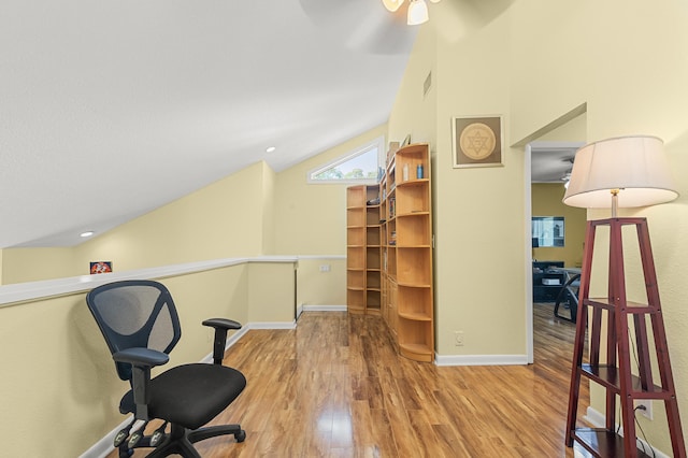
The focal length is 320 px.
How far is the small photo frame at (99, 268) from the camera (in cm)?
496.1
